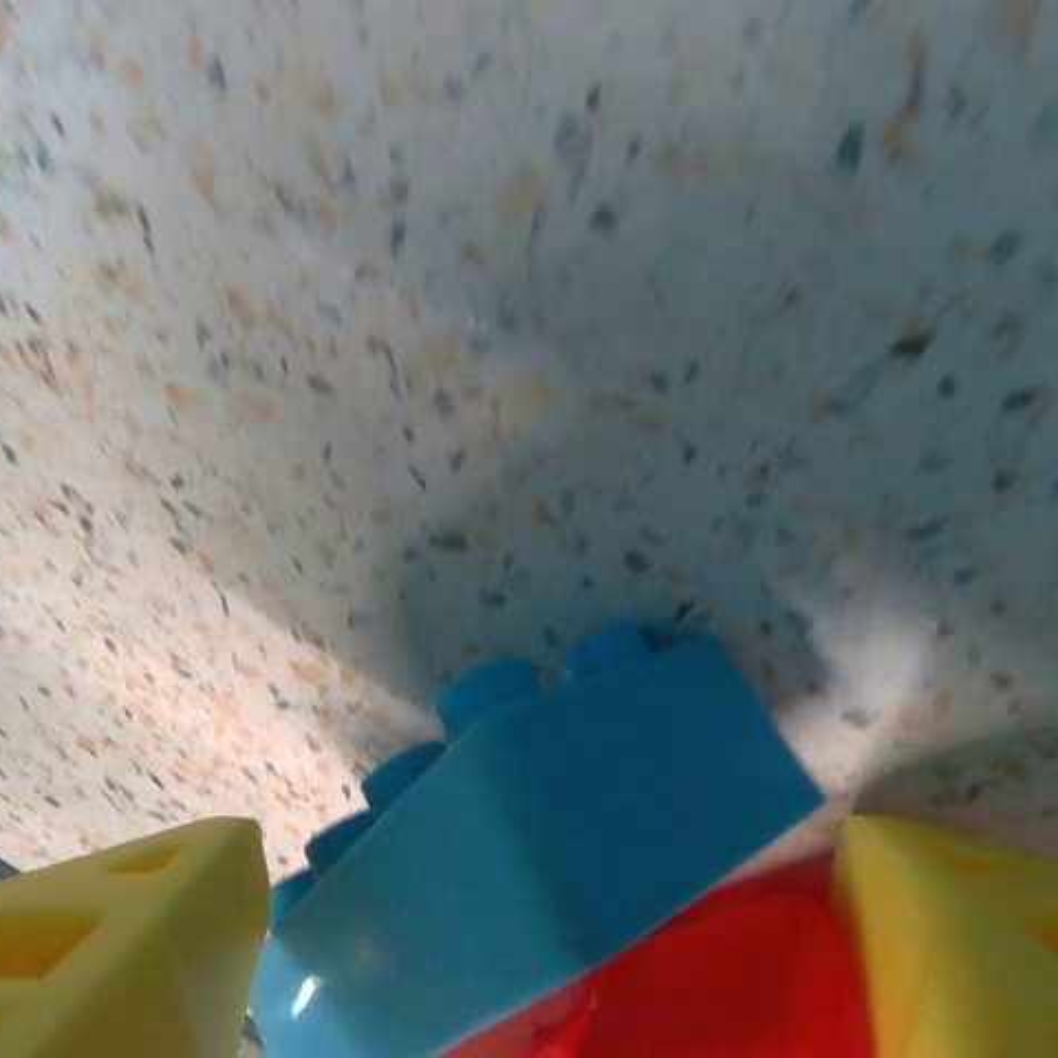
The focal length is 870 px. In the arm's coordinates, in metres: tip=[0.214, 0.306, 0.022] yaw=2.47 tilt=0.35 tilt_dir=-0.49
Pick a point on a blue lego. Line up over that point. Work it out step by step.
Blue lego: pixel (554, 818)
Spot straight below the gripper: (547, 858)
Offset right in the image ≈ 0.005 m
Offset up in the image ≈ 0.022 m
Image right, in the arm's axes = (cos(yaw), sin(yaw)) = (cos(2.47), sin(2.47)) = (-0.783, 0.622)
Image up, in the arm's axes = (-sin(yaw), cos(yaw)) = (-0.622, -0.783)
Move = offset right × image right + offset up × image up = 0.005 × (-0.783, 0.622) + 0.022 × (-0.622, -0.783) = (-0.018, -0.014) m
New position = tip + move = (0.214, 0.306) + (-0.018, -0.014) = (0.196, 0.292) m
Distance to move = √((-0.018)² + (-0.014)²) = 0.023 m
Already lined up (within 0.02 m)? 0.023 ≥ 0.02, so no
